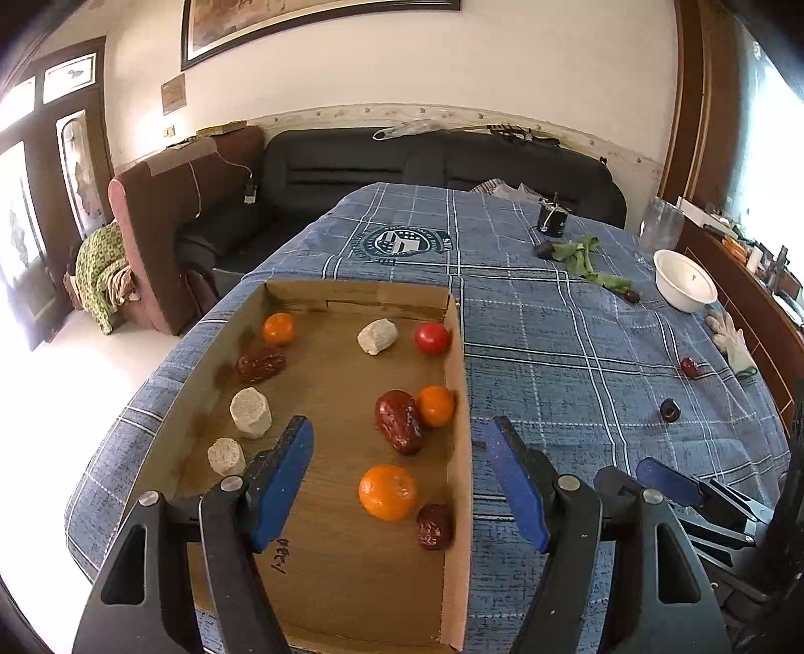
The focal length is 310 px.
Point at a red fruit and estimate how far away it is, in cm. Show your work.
Pixel: (431, 337)
Endpoints: (432, 322), (432, 354)
Span in the image = 354 - 322 = 32 px
Real span ≈ 2.8 cm
Depth = focal length × real span / span in the image = 310 × 2.8 / 32 = 27.1 cm
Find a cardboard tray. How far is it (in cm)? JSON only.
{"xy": [356, 584], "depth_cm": 13.5}
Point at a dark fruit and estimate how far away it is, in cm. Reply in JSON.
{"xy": [433, 520], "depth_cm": 15.4}
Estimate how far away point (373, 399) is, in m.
0.24
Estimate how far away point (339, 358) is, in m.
0.27
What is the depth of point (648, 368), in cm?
28.0
